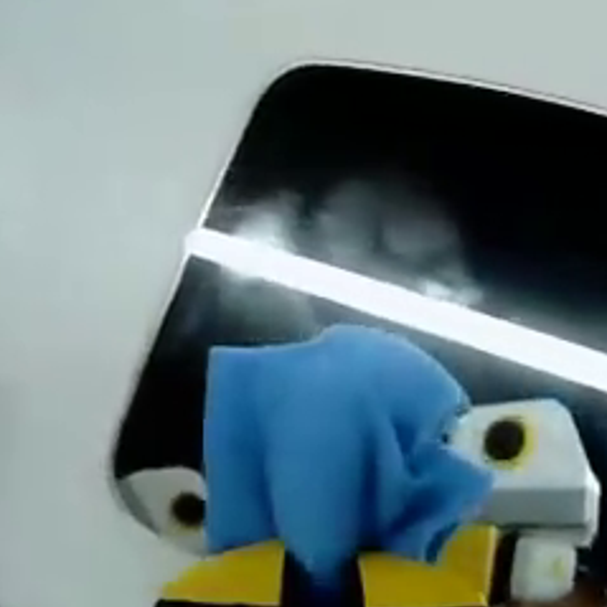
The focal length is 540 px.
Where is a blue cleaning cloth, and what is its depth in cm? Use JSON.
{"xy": [328, 460], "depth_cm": 10.1}
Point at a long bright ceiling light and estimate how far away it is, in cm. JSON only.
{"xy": [260, 260], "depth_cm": 16.0}
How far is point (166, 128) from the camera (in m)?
0.20
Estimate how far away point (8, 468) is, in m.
0.19
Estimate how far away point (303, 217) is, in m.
0.16
